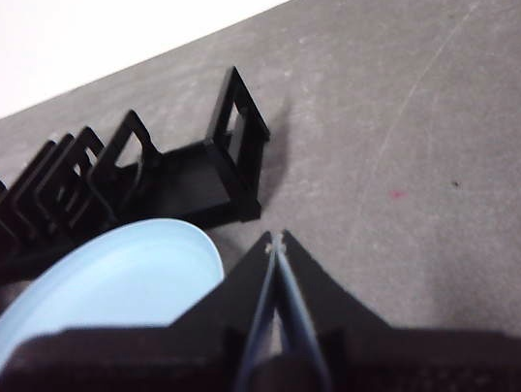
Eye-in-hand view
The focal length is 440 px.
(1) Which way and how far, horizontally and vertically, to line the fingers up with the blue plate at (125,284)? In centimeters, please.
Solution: For the TCP to aim directly at the blue plate at (125,284), the required in-plane correction is 11.1 centimetres left and 13.2 centimetres down.
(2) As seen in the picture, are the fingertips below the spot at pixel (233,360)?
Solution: No.
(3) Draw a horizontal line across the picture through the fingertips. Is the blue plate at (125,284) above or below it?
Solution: The blue plate at (125,284) appears below the fingertips in the picture.
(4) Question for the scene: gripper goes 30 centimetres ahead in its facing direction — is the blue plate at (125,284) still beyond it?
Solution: no
